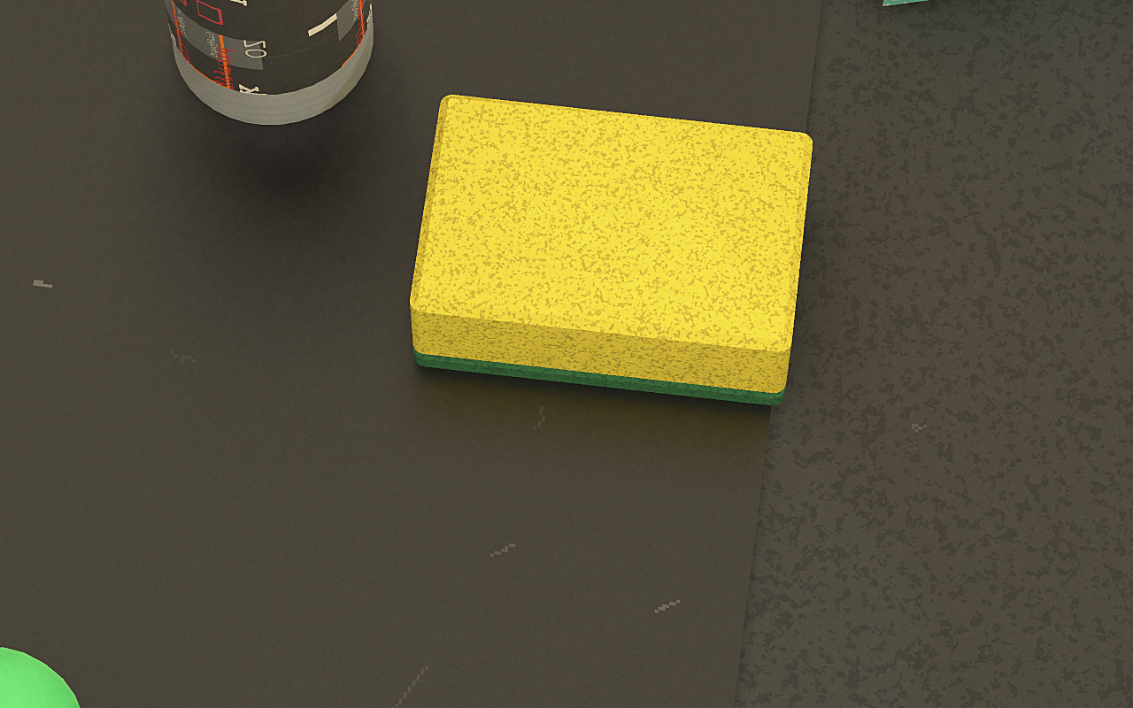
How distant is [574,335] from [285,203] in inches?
3.44

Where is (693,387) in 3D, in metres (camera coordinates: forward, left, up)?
(0.879, -0.029, -0.008)

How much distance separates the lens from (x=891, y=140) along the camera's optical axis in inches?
36.01

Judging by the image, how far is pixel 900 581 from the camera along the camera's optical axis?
2.842 ft

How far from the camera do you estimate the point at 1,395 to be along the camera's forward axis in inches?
34.77

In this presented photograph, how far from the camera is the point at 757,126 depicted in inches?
35.99

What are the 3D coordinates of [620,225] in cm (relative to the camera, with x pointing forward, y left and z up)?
(86.6, -1.2, 2.9)

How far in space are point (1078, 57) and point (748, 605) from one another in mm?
165

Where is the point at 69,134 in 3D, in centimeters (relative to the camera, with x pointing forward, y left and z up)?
(91.2, 11.9, 5.3)

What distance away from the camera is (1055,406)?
885 millimetres

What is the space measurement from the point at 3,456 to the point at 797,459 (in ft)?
0.601

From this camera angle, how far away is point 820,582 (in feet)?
2.842

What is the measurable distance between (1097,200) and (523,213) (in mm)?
142

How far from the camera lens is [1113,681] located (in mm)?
856

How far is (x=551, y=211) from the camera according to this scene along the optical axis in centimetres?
86.8

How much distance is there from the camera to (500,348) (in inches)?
34.31

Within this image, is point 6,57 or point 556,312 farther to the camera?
point 6,57

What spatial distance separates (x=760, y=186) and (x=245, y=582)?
148 mm

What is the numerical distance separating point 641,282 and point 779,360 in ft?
0.118

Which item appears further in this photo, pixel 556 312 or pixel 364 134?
pixel 364 134
